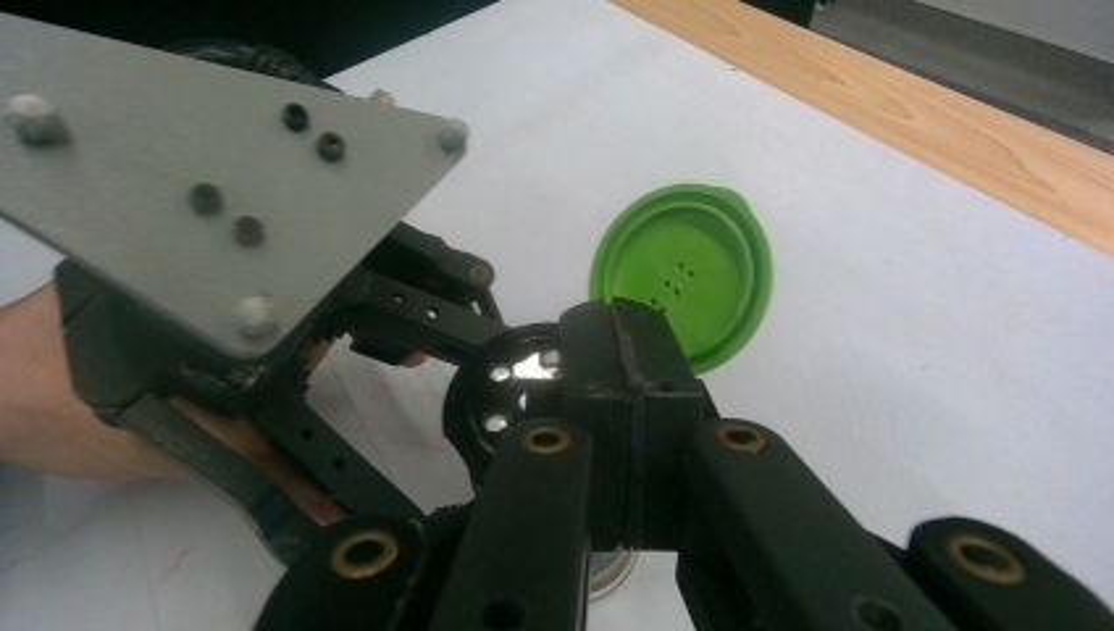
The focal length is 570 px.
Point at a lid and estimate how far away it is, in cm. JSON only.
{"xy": [681, 261], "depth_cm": 11.9}
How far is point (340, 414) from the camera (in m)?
0.240
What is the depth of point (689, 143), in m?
0.319
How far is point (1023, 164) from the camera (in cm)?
31.3
